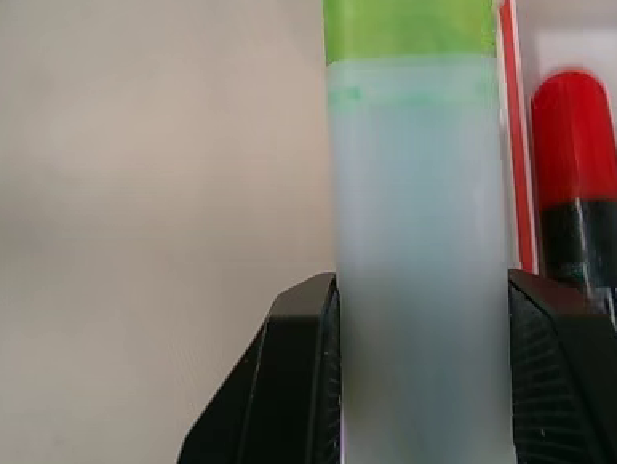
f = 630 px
What's the distance to point <477, 140> from the camera position? Roughly is fine. Answer in a sentence.
Answer:
The camera is 8 centimeters from point <477, 140>.
What's the distance to point <587, 191> from the camera position? Roughly is fine. Answer in a sentence.
Answer:
The camera is 14 centimeters from point <587, 191>.
What's the distance to point <606, 287> from the camera position? Roughly is fine. Answer in a sentence.
Answer:
The camera is 13 centimeters from point <606, 287>.
What's the distance to point <536, 362> from the camera position? Roughly is fine. Answer in a sentence.
Answer:
The camera is 8 centimeters from point <536, 362>.
What's the distance to point <499, 157> from the camera position? Roughly is fine. Answer in a sentence.
Answer:
The camera is 9 centimeters from point <499, 157>.
